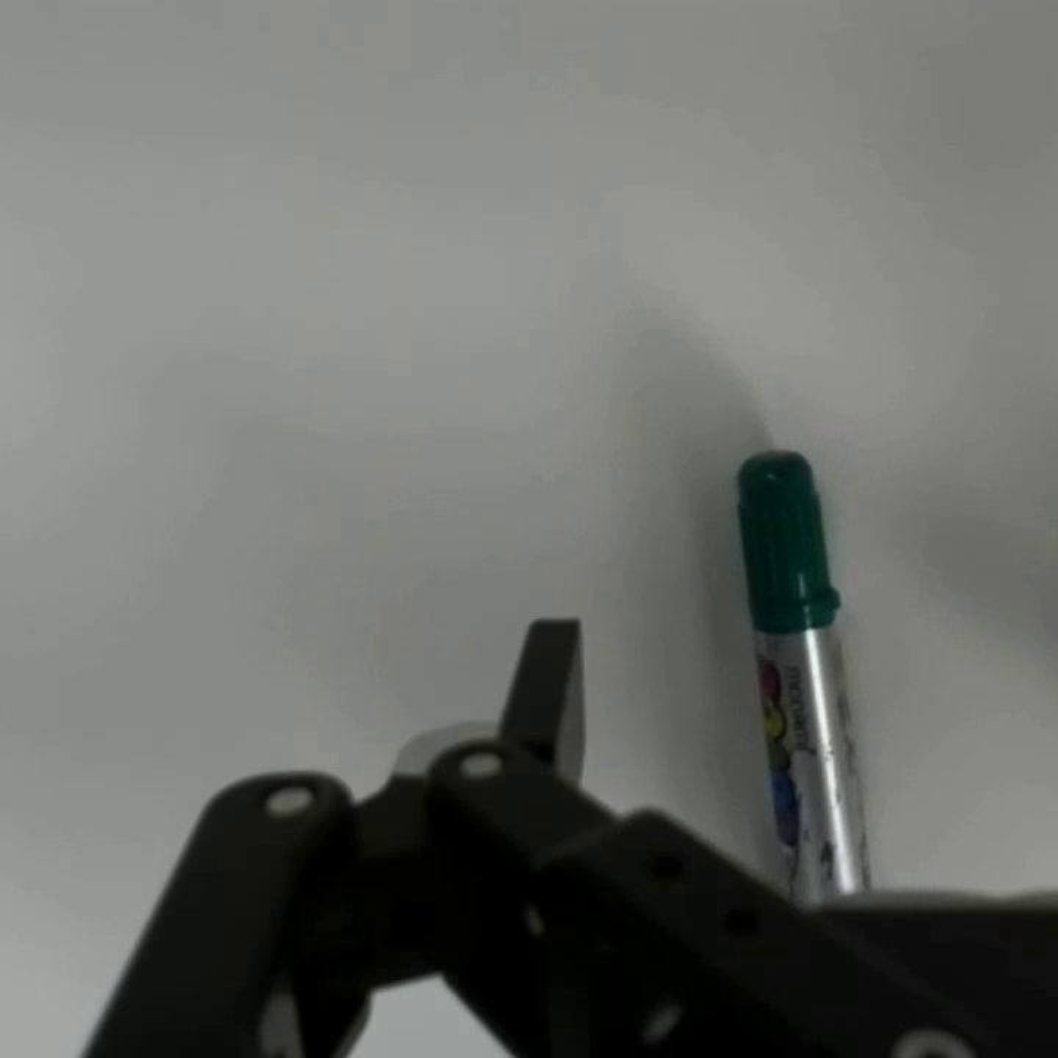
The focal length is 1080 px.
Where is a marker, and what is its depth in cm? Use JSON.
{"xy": [778, 501], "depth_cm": 20.5}
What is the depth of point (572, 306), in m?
0.210
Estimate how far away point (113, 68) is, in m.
0.203
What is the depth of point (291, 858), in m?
0.099
